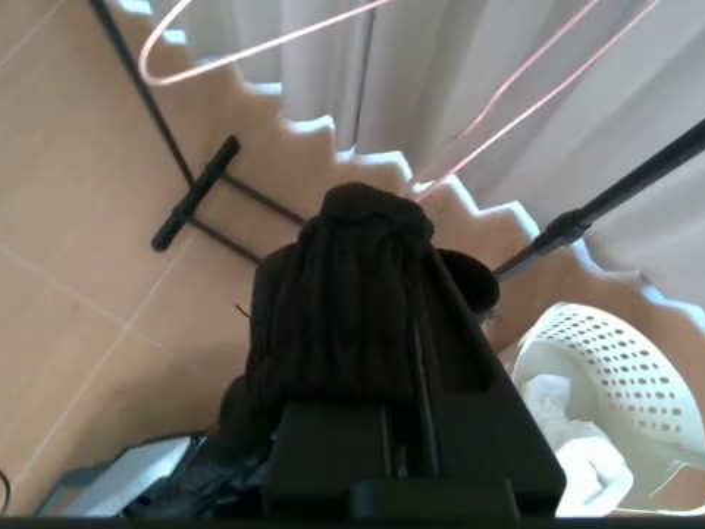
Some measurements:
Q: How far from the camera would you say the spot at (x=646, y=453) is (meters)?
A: 1.082 m
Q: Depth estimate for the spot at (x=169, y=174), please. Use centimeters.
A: 141.9 cm
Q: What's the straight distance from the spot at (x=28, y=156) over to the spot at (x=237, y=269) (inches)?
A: 28.3 in
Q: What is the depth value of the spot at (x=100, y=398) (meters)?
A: 1.243 m
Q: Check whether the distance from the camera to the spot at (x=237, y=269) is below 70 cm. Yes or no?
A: no
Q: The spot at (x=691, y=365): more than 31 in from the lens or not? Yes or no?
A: yes
